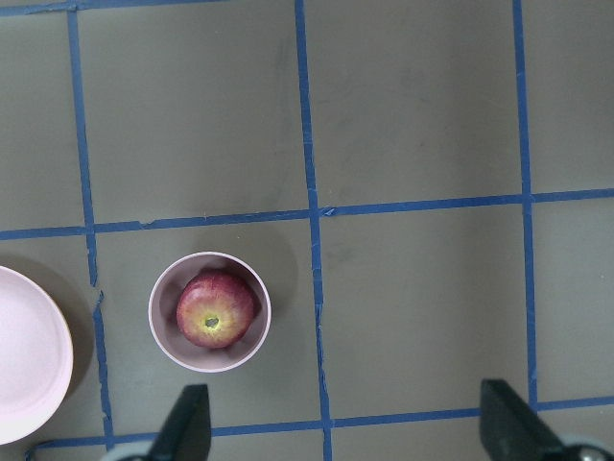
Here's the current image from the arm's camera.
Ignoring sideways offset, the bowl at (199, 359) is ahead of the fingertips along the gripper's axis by 28 centimeters.
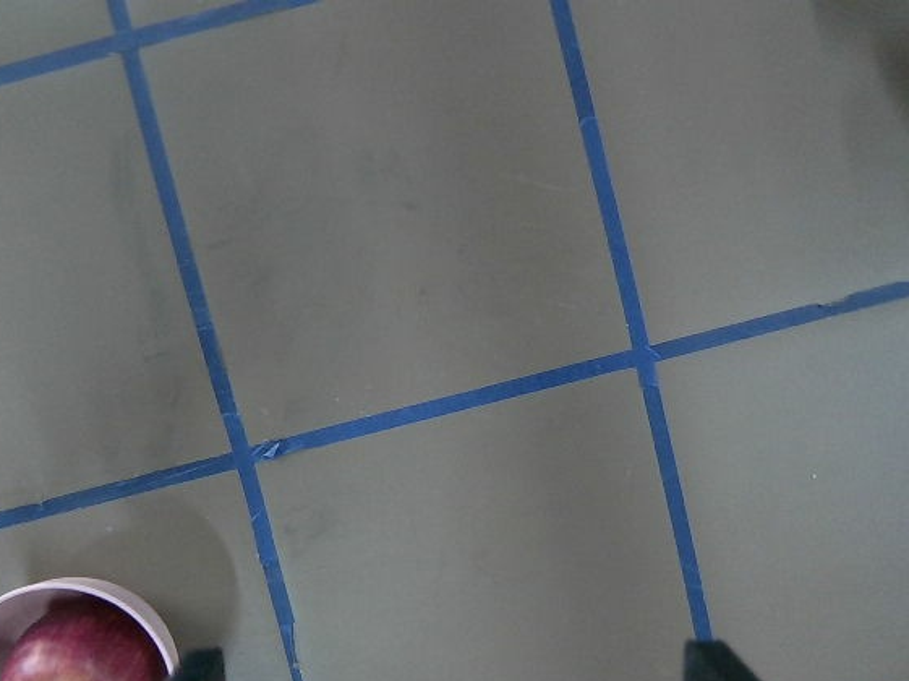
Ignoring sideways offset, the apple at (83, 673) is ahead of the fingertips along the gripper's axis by 20 centimeters.
